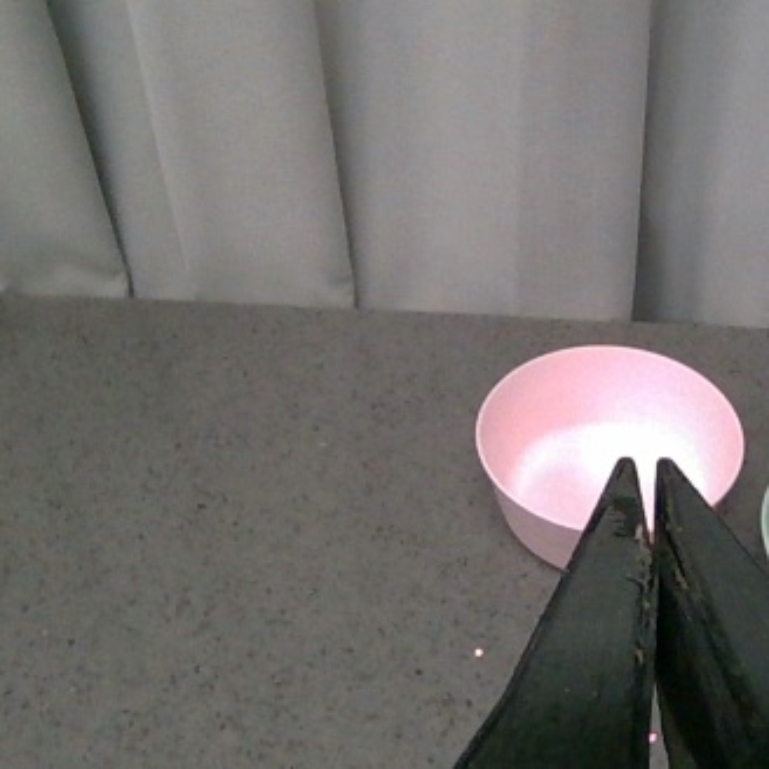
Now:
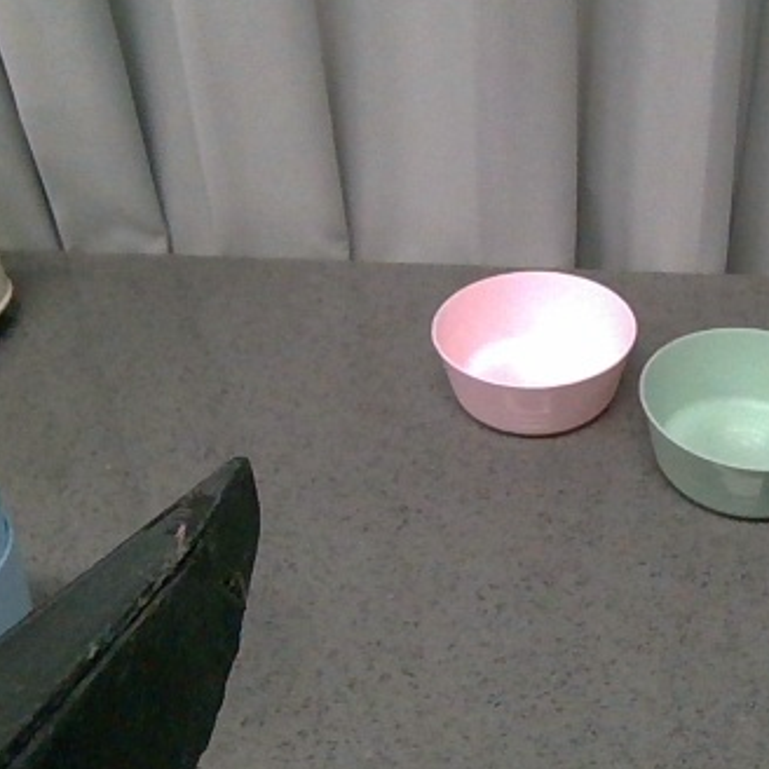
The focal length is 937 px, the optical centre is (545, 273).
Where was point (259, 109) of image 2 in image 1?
[240, 127]
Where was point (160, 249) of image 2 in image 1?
[118, 291]
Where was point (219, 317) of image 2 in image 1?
[192, 392]
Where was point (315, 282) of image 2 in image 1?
[312, 340]
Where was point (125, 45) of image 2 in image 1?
[66, 42]
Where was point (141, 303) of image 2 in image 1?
[94, 370]
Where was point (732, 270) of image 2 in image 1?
out of view
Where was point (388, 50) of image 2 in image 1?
[407, 53]
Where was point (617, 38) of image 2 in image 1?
[701, 41]
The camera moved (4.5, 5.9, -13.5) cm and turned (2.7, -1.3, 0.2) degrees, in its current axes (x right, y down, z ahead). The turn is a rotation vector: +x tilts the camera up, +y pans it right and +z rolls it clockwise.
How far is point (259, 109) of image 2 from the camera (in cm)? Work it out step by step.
Match in image 1: (240, 127)
Lens distortion: small
With the camera's turn undone = (240, 127) rotated by (-2.7, 1.3, -0.2) degrees = (265, 174)
Disparity in y = 174 − 109 = 65 px
Pixels from centre = 174 − 273 = -99 px
Depth = (focal length × move down − pixels from centre × move ahead) / disparity = (937 × 5.9 − (-99) × (-13.5)) / 65 = (5528.3 − 1336.5) / 65 = 4191.8 / 65 = 64.5 cm
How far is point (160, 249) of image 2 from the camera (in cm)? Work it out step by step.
Match in image 1: (118, 291)
Lens distortion: small
With the camera's turn undone = (118, 291) rotated by (-2.7, 1.3, -0.2) degrees = (143, 336)
Disparity in y = 336 − 249 = 87 px
Pixels from centre = 336 − 273 = 63 px
Depth = (focal length × move down − pixels from centre × move ahead) / disparity = (937 × 5.9 − 63 × (-13.5)) / 87 = (5528.3 − (-850.5)) / 87 = 6378.8 / 87 = 73.3 cm
